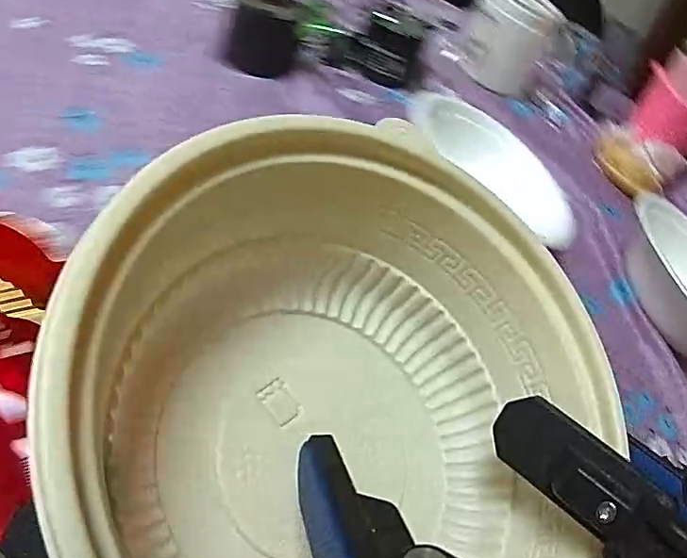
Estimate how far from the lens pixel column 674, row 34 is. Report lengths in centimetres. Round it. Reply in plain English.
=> The picture puts pixel column 674, row 34 at a depth of 144 cm.
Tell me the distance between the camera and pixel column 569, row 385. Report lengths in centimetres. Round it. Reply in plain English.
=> Measured from the camera, pixel column 569, row 385 is 15 cm away.
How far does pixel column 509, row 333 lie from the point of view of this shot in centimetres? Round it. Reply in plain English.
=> Seen from the camera, pixel column 509, row 333 lies at a depth of 16 cm.
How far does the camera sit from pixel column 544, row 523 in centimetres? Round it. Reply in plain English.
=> Seen from the camera, pixel column 544, row 523 lies at a depth of 14 cm.
